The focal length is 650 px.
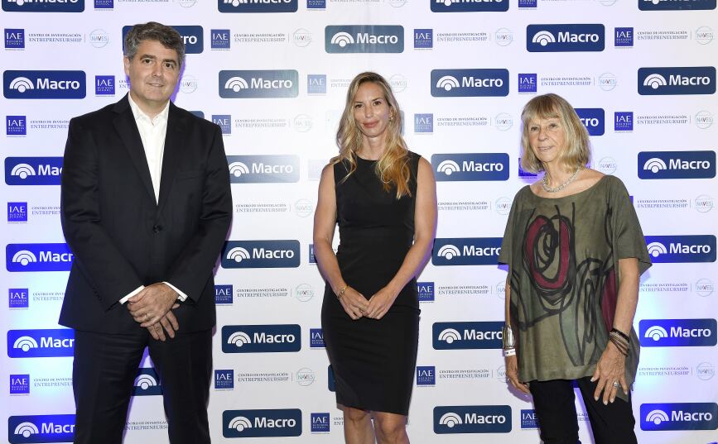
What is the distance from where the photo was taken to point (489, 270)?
3.92 metres

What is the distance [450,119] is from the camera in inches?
153

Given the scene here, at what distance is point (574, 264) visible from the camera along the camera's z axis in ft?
7.79

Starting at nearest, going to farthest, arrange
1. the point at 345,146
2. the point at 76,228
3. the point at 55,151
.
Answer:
the point at 76,228 < the point at 345,146 < the point at 55,151

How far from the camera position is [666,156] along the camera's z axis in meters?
3.90

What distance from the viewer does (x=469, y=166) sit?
3.90 m

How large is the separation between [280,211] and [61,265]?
1.31 metres

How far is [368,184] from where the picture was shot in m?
3.01

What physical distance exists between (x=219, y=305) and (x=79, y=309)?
1271mm

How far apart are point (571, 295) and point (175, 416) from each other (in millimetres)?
1674

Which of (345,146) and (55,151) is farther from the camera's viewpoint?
(55,151)

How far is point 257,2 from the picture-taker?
12.6 ft

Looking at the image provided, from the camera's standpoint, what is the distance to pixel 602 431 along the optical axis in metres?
2.35

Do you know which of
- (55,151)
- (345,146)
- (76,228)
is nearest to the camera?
(76,228)

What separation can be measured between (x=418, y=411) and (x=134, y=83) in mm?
2490

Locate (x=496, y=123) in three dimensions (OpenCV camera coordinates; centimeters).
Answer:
(82, -59, 389)

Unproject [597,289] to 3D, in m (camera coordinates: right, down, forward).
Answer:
(0.87, 0.25, 2.37)

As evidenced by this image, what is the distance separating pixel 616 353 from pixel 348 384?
3.96 feet

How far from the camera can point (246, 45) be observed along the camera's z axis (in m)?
3.84

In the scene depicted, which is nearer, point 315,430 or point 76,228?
point 76,228

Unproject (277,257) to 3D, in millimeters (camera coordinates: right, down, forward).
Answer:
(-490, 213, 3885)

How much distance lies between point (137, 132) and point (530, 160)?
1620mm

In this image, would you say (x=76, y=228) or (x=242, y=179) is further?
(x=242, y=179)
